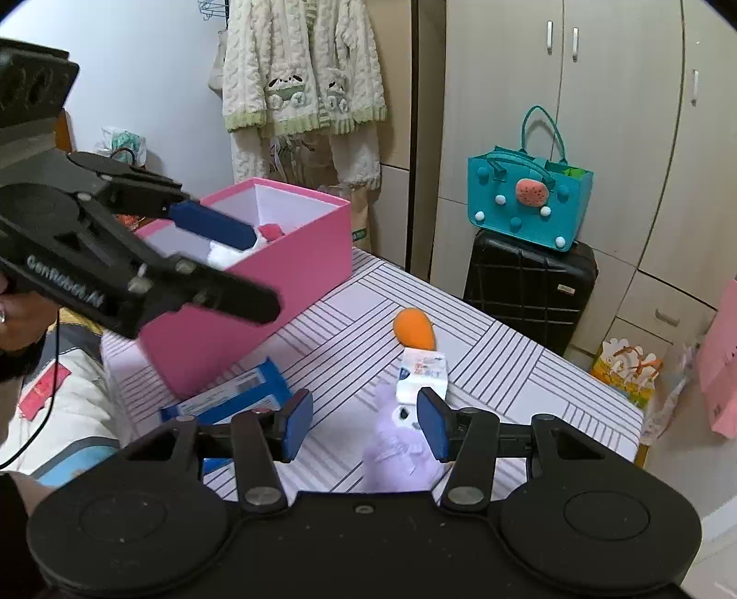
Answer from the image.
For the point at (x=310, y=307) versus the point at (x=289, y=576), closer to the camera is the point at (x=289, y=576).
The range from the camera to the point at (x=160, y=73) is 0.934 m.
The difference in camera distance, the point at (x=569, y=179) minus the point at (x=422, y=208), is -0.627 m.
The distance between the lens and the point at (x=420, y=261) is 1.409 m.
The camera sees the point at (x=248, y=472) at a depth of 0.069 m.
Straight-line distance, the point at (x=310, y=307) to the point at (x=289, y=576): 0.379 m.
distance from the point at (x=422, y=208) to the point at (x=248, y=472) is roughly 1.294 m
